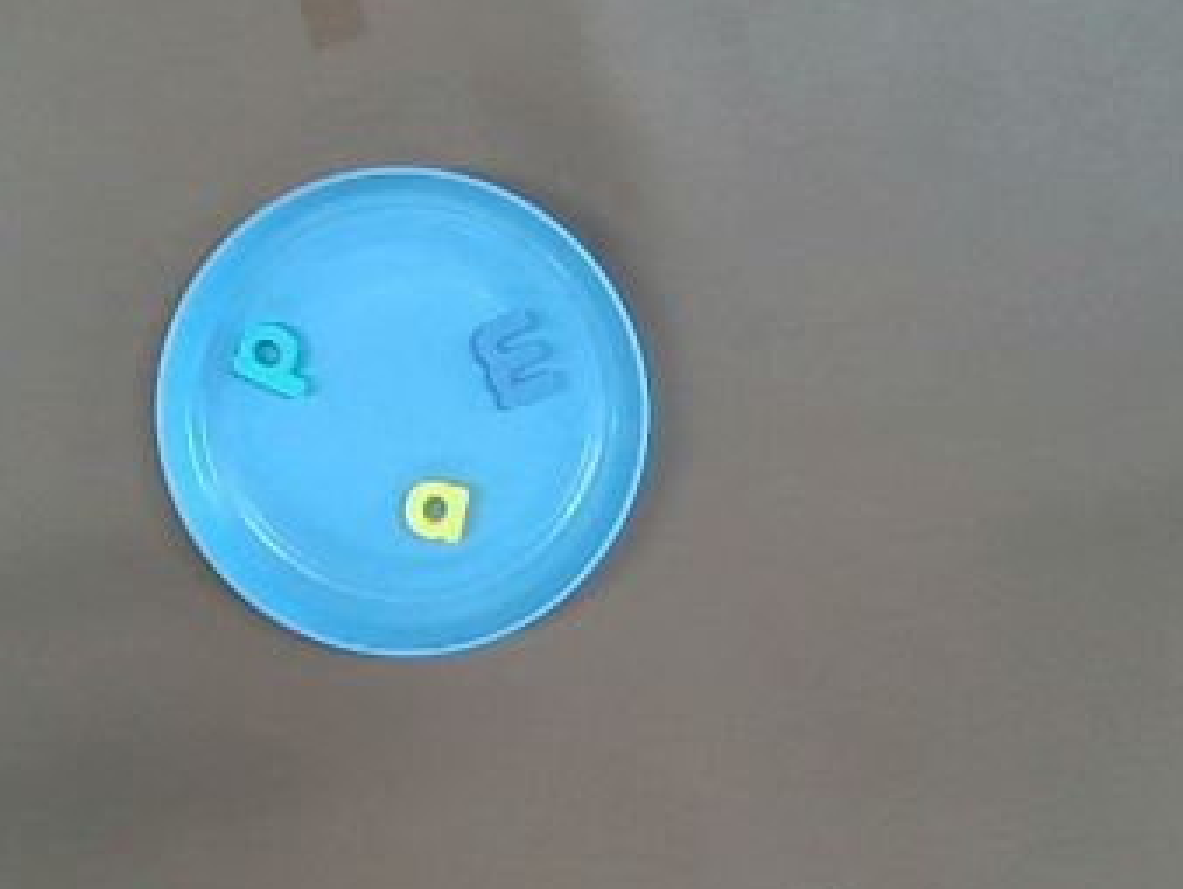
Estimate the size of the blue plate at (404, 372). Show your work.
True size: about 19.7 cm
Edges: (159, 411), (649, 411)
Apparent size = 649 - 159 = 490 px
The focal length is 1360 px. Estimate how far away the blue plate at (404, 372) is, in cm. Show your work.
Distance = focal length * true size / apparent size = 1360 * 19.7 / 490 = 54.7 cm
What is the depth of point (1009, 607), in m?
0.576
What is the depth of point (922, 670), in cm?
58.1
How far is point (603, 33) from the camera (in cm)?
54.4
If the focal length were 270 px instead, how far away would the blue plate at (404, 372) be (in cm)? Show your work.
Distance = focal length * true size / apparent size = 270 * 19.7 / 490 = 10.9 cm
